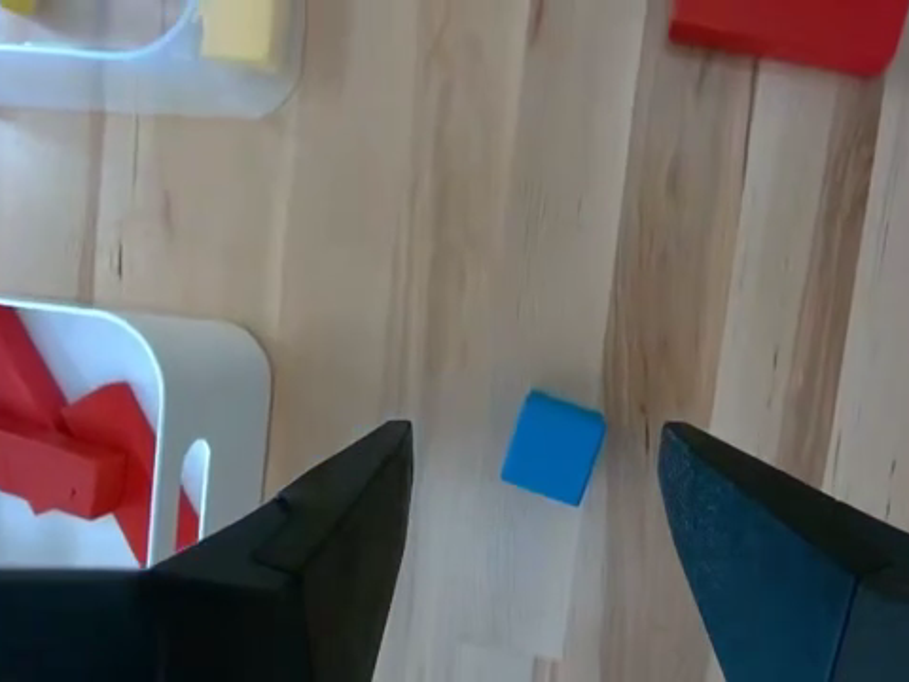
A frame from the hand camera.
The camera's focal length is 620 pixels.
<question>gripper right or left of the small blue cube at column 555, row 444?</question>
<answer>Left</answer>
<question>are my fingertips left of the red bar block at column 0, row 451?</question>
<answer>No</answer>
